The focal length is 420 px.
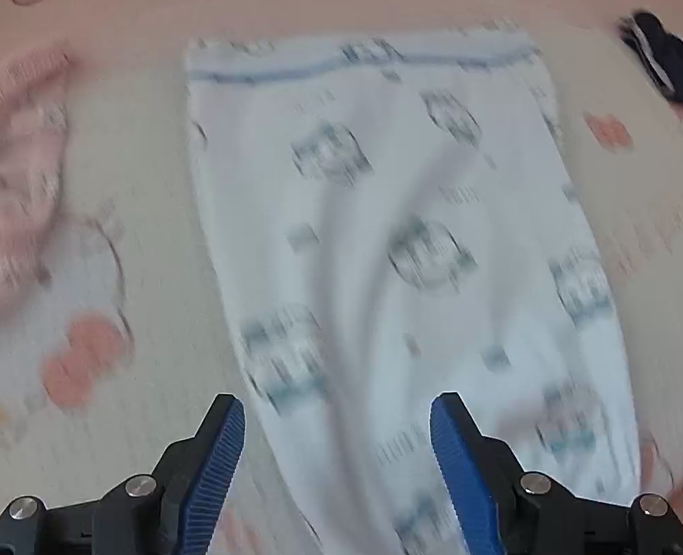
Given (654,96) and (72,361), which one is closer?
(72,361)

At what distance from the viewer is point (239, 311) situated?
179 millimetres

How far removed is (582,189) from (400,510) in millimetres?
224

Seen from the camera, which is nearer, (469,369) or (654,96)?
(469,369)

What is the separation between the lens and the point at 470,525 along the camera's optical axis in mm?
74

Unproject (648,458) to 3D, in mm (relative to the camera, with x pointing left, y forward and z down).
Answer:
(-178, 178, 103)

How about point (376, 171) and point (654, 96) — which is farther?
point (654, 96)

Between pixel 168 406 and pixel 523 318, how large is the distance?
17.1cm

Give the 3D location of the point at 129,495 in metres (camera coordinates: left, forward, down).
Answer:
(0.042, 0.067, 0.042)

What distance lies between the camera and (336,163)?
212 mm

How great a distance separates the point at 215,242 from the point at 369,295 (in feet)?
0.246

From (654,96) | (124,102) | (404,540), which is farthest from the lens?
(654,96)

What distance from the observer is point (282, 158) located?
20.9cm

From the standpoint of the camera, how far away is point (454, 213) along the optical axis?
0.211 metres

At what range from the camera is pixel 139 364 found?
0.560 feet

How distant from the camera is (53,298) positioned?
0.561 ft

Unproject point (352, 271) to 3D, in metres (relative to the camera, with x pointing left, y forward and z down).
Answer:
(-0.005, 0.192, -0.003)

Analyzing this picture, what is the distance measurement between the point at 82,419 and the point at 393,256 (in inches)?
6.48

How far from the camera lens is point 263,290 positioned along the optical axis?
183 millimetres

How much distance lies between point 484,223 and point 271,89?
0.143 meters

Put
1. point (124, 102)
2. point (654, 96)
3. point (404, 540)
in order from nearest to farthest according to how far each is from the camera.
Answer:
1. point (404, 540)
2. point (124, 102)
3. point (654, 96)

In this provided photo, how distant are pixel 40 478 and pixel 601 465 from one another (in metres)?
0.271

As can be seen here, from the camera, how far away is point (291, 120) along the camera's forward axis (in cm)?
22.0
